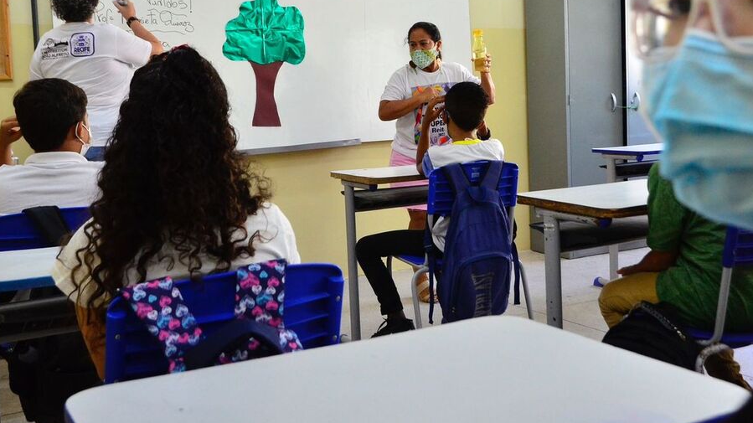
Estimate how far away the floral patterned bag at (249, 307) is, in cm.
129.7
